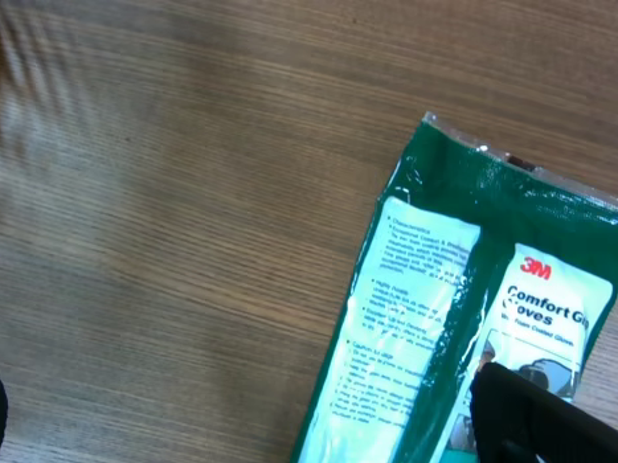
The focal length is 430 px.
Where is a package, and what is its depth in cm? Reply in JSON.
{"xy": [492, 259], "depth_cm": 22.1}
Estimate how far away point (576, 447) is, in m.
0.065
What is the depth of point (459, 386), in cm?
21.9
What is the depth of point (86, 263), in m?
0.228
